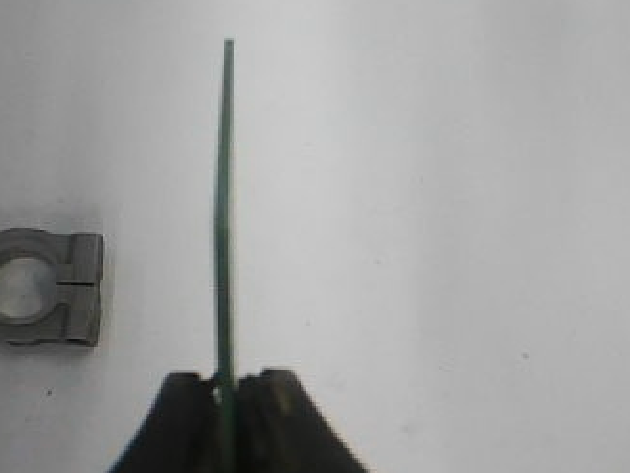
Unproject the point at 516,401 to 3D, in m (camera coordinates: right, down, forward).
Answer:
(0.067, 0.055, 0.326)

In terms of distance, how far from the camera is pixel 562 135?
0.364 m

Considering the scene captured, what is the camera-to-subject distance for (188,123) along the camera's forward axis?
351 mm

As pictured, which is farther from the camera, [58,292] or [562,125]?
[562,125]

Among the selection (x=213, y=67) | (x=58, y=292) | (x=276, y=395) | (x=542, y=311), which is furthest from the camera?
(x=213, y=67)

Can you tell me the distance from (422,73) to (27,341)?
17.9cm

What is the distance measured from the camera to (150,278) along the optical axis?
0.328 m

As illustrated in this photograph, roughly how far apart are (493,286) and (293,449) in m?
0.249

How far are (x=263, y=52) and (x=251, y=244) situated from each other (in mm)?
80

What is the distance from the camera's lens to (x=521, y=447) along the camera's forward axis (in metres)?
0.321

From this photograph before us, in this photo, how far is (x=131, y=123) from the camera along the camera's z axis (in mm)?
348

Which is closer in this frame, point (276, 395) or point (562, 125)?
point (276, 395)

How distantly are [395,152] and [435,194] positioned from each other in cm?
2.2

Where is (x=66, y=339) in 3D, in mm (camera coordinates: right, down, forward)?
(-83, 35, 307)

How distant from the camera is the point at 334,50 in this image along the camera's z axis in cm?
36.8

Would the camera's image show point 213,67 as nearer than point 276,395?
No

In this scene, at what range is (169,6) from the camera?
1.207ft

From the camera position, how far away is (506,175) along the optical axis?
0.356 meters

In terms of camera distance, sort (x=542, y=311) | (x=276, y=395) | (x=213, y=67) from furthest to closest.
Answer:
1. (x=213, y=67)
2. (x=542, y=311)
3. (x=276, y=395)

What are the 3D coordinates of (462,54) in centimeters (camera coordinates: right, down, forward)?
(5.7, -7.1, 37.2)

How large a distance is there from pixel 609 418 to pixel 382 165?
4.58 inches

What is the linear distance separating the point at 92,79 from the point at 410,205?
12.9 cm

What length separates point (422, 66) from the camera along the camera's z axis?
36.9 centimetres
